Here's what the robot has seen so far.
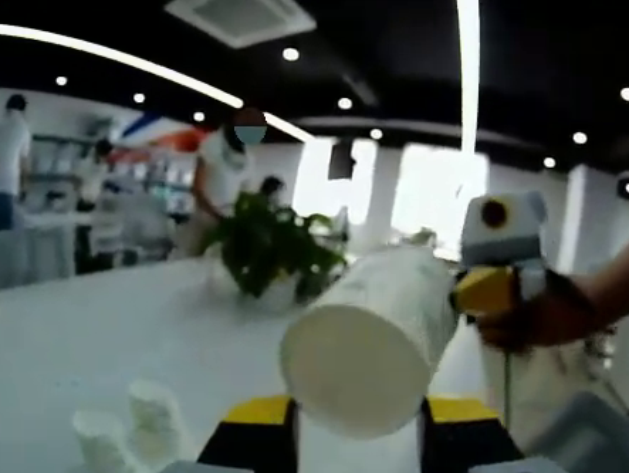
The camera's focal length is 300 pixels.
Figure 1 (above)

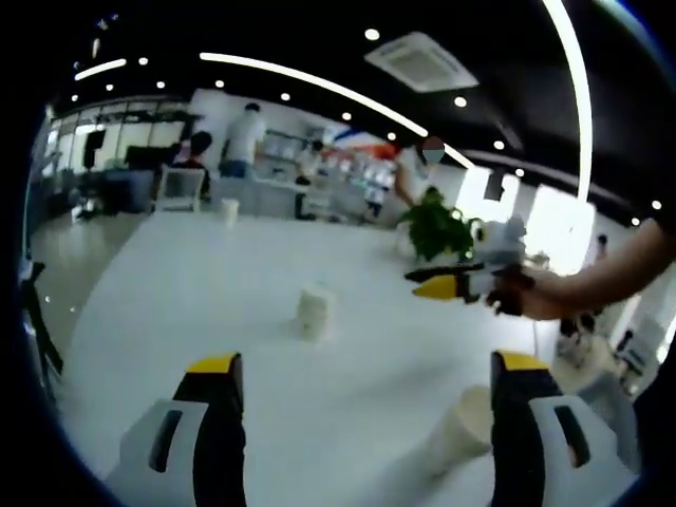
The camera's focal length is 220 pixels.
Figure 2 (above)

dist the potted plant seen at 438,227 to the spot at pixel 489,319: 0.36 m
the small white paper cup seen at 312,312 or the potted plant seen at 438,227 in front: the small white paper cup
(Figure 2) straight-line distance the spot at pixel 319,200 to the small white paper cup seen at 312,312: 2.58 m
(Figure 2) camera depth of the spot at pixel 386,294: 0.59 m
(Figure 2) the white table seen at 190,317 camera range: 0.29 m
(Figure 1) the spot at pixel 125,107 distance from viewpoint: 4.17 m
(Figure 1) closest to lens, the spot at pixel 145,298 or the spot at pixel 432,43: the spot at pixel 145,298
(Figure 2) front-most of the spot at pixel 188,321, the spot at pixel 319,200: the spot at pixel 188,321
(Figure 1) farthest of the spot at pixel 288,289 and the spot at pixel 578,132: the spot at pixel 578,132
